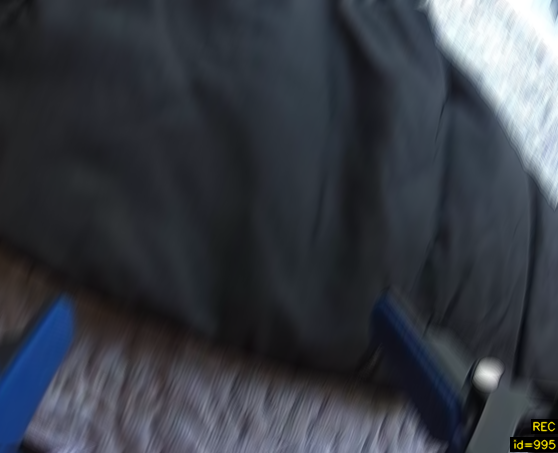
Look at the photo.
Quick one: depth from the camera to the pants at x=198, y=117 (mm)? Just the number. 158
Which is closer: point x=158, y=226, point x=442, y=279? point x=158, y=226
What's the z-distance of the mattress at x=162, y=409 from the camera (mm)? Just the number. 169
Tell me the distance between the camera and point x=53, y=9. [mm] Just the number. 126
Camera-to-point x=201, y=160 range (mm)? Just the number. 158
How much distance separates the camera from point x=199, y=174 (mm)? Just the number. 157
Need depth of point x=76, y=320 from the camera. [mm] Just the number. 161
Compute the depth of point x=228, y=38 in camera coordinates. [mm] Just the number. 169
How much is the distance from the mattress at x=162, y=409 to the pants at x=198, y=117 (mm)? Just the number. 146
